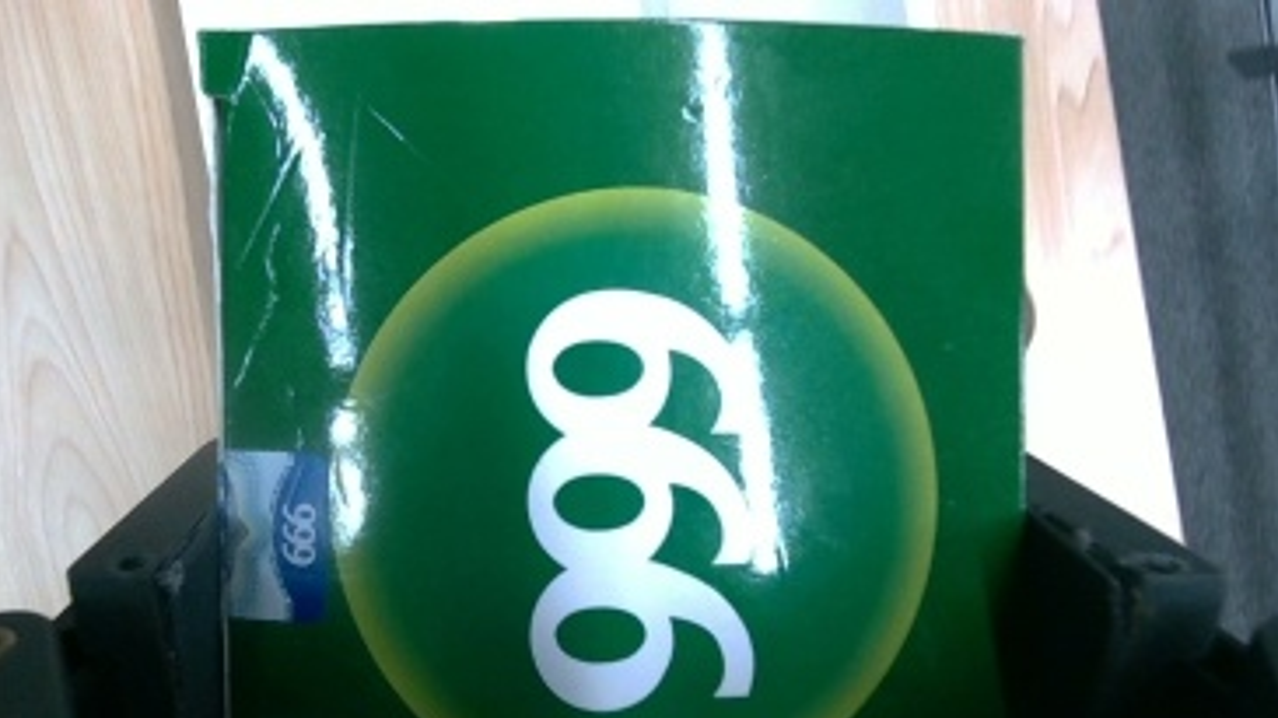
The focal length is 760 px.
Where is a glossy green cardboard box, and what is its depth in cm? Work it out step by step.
Location: (624, 257)
Endpoints: (225, 429), (1017, 429)
Apparent span = 1017 - 225 = 792 px
Real span: about 7.5 cm
Depth = focal length * real span / apparent span = 760 * 7.5 / 792 = 7.2 cm
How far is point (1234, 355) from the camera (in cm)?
111.6
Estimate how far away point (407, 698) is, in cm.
7.1
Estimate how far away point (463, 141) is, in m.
0.068
